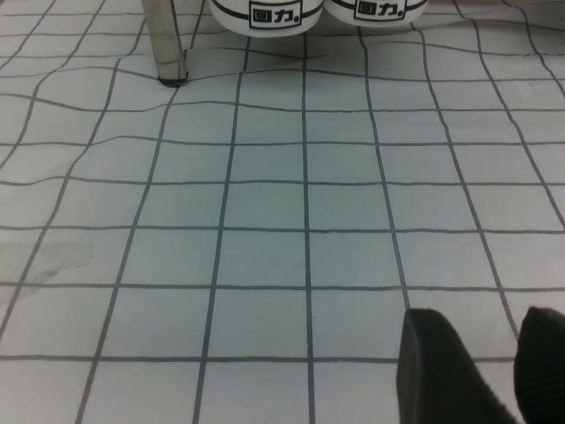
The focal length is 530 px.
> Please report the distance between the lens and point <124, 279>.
33.4 centimeters
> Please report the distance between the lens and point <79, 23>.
64.2 centimeters
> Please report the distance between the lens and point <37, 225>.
37.4 centimeters
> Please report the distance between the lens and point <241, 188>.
40.3 centimeters
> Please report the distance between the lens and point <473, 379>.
8.3 centimeters
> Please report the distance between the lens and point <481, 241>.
35.7 centimeters
